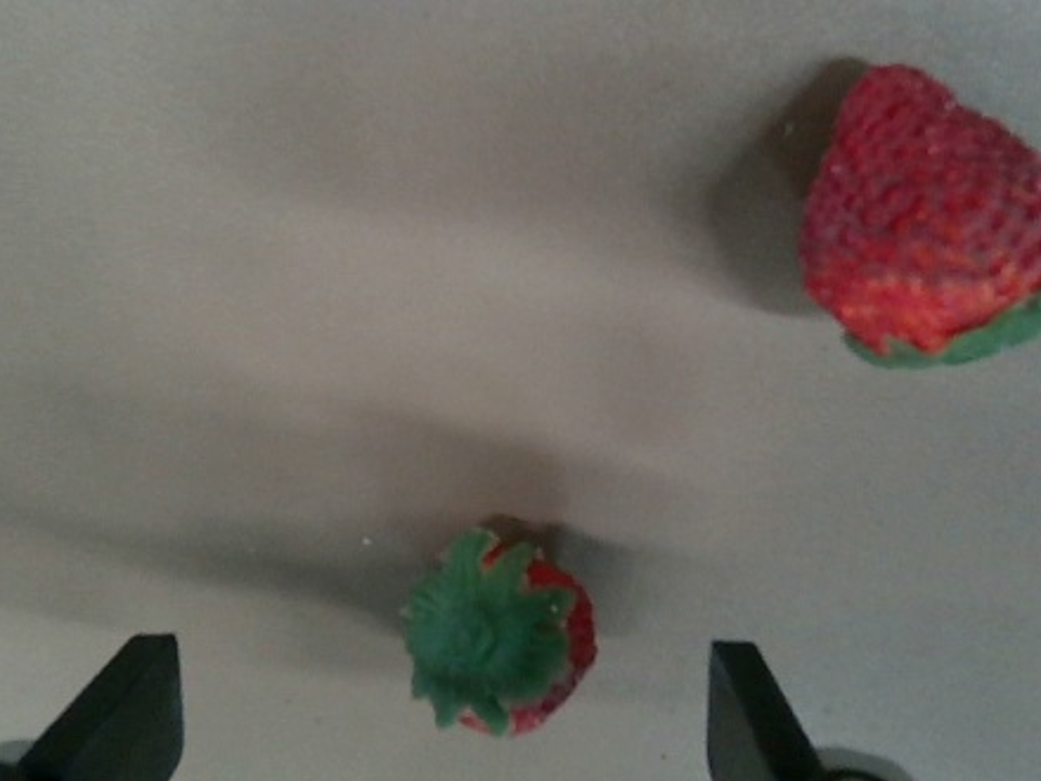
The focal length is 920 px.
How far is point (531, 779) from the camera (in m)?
0.190
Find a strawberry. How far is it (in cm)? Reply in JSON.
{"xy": [930, 247], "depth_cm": 11.0}
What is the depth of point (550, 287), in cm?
14.1
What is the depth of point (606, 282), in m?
0.140
